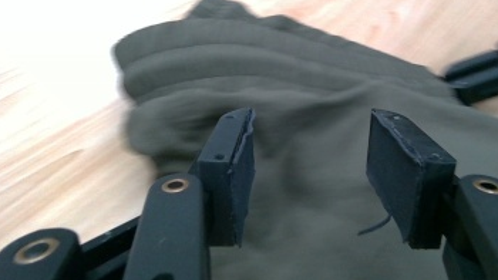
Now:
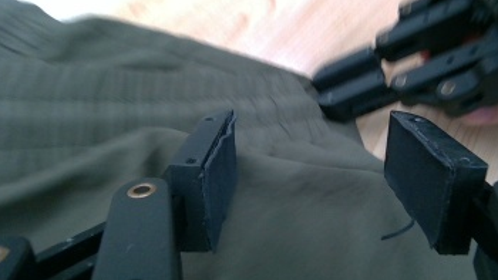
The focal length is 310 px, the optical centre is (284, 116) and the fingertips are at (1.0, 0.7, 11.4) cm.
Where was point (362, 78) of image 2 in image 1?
[487, 71]
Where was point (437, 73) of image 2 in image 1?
out of view
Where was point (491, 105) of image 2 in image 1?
out of view
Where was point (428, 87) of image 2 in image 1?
out of view
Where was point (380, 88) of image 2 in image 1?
out of view
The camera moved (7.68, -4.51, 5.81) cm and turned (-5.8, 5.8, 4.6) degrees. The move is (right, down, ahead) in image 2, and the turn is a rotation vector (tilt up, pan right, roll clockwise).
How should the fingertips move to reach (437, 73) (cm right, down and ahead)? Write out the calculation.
In image 1: out of view, so can't triangulate
Depth by eye ≈ 14.3 cm
Right of the camera = (x - centre x) × depth / focal length = (437 - 284) × 14.3 / 310 = 7.1 cm
Down from the camera = (y - centre y) × depth / focal length = (73 - 116) × 14.3 / 310 = -2.0 cm
Offset = (right, down, depth) - fingertips = (7.1, -2.0, 14.3) - (1.0, 0.7, 11.4) = (6.1, -2.7, 2.9) cm
If I closed now, would that point be between the fingertips? no
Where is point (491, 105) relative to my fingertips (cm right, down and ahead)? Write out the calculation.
In image 1: out of view, so can't triangulate
Depth by eye ≈ 13.7 cm
Right of the camera = (x - centre x) × depth / focal length = (491 - 284) × 13.7 / 310 = 9.1 cm
Down from the camera = (y - centre y) × depth / focal length = (105 - 116) × 13.7 / 310 = -0.5 cm
Offset = (right, down, depth) - fingertips = (9.1, -0.5, 13.7) - (1.0, 0.7, 11.4) = (8.1, -1.2, 2.3) cm
If I closed now, would that point be between the fingertips? no
